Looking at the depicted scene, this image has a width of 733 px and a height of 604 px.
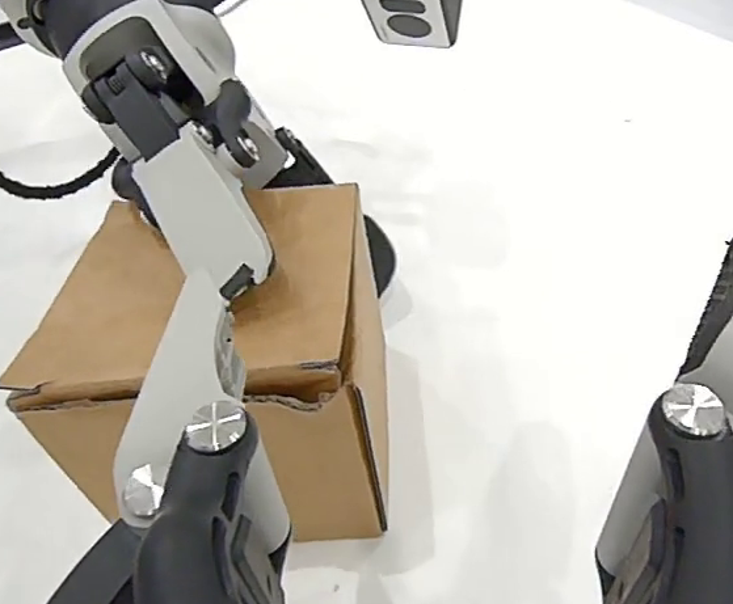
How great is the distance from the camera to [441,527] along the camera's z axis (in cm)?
20.6

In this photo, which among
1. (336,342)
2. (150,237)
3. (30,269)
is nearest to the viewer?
(336,342)

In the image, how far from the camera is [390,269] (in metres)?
0.277

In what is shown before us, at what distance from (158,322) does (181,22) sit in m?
0.113

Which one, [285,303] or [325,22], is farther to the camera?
[325,22]

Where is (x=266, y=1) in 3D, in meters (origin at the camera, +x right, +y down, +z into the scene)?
(-0.089, -0.244, 0.528)

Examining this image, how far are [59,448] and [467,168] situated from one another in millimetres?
231

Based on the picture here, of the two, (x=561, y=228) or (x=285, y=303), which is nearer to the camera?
(x=285, y=303)

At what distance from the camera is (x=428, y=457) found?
22.4cm

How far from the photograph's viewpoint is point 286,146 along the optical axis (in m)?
0.252

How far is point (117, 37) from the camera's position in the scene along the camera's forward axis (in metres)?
0.208

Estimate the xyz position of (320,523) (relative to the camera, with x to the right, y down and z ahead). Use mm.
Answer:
(-16, 68, 201)

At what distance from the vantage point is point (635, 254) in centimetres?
27.5

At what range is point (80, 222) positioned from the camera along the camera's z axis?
352 millimetres

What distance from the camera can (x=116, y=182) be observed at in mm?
203

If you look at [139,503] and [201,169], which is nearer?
[139,503]

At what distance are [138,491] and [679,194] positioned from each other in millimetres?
285

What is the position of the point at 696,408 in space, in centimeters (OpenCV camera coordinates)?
(4.1, 1.4, 7.7)

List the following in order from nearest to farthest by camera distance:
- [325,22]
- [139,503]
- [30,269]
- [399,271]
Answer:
[139,503], [399,271], [30,269], [325,22]

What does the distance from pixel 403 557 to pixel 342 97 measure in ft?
0.952

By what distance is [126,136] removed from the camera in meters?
0.199

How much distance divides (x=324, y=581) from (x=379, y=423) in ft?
0.159

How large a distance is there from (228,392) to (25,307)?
9.50 inches
